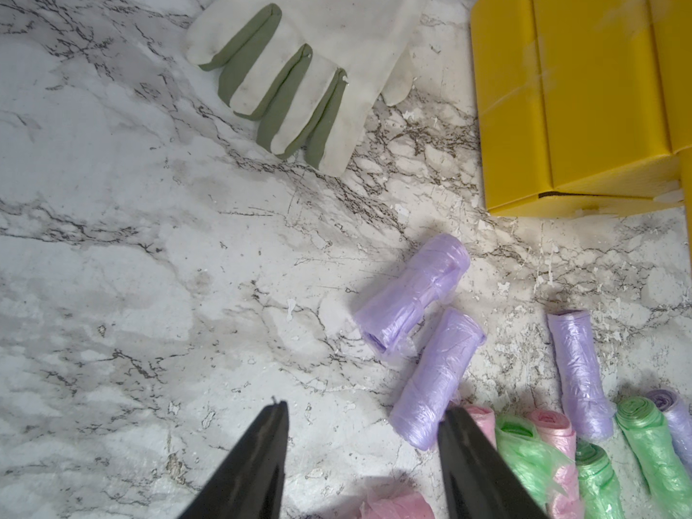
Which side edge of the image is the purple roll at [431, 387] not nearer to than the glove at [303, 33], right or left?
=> Left
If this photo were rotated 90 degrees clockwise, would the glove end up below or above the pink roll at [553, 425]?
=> Above
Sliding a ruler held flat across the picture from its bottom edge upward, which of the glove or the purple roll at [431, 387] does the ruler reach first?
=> The purple roll
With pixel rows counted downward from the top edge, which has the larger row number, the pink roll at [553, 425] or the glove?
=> The pink roll
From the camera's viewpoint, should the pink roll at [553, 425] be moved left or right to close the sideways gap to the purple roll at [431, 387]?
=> Left
